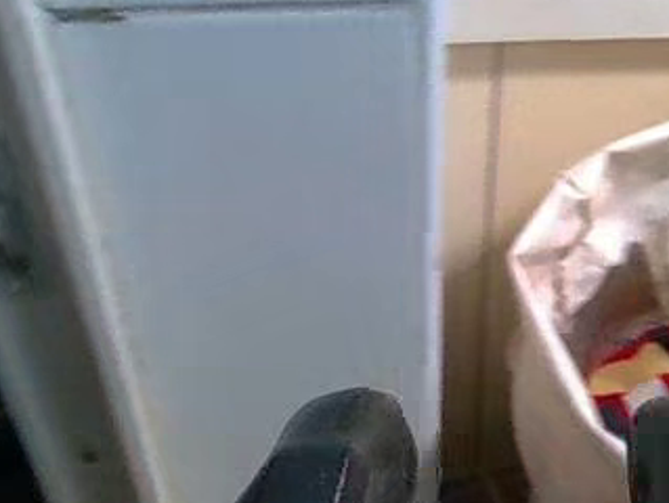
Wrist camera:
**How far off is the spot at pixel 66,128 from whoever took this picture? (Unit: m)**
About 0.304 meters.

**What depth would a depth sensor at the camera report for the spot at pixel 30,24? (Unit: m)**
About 0.284 meters.

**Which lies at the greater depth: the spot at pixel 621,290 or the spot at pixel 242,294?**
The spot at pixel 621,290.

